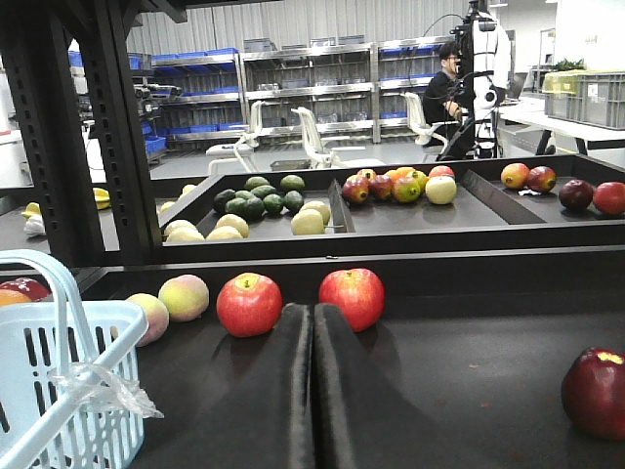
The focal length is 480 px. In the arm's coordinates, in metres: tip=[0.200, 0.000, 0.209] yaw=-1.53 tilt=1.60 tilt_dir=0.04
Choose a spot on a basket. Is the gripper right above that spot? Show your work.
Basket: at (49, 432)
Going straight down, the gripper lands: below the picture
Offset right in the picture ≈ -0.186 m
Offset up in the picture ≈ 0.169 m
Picture right, in the arm's axes = (cos(yaw), sin(yaw)) = (cos(-1.53), sin(-1.53)) = (0.041, -0.999)
Picture up, in the arm's axes = (-sin(yaw), cos(yaw)) = (0.999, 0.041)
Move = offset right · picture right + offset up · picture up = -0.186 · (0.041, -0.999) + 0.169 · (0.999, 0.041) = (0.161, 0.193) m
Goal = tip + move = (0.200, 0.000) + (0.161, 0.193) = (0.361, 0.193) m
Distance to move = √(0.161² + 0.193²) = 0.251 m
Lined up (within 0.02 m)? 0.251 ≥ 0.02, so no
